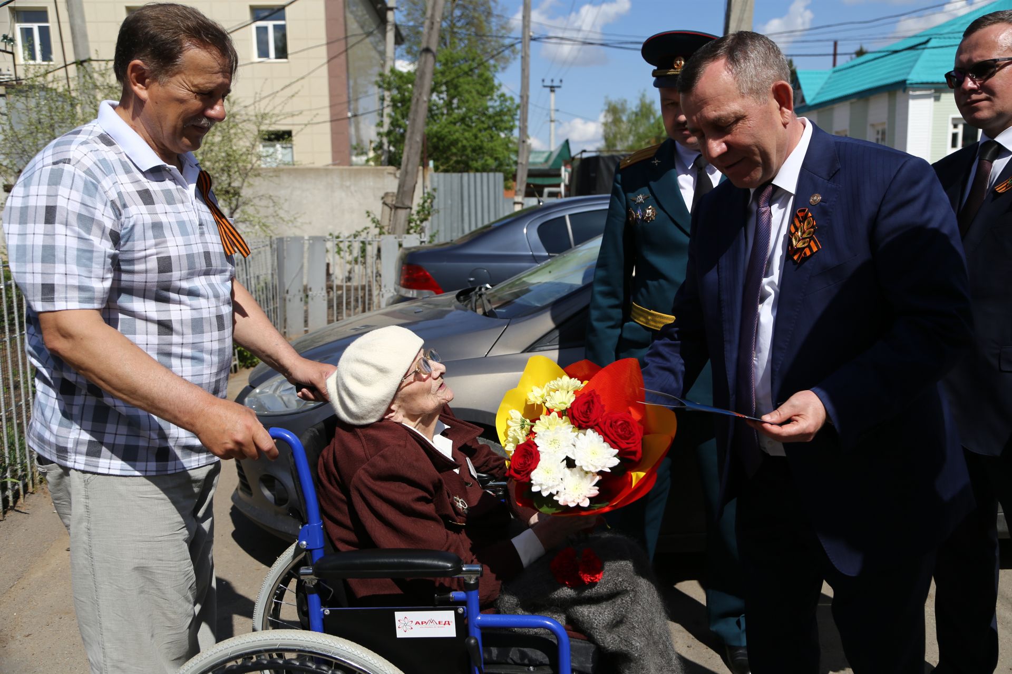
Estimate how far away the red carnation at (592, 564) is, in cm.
201.6
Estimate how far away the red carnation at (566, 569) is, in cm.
202.7
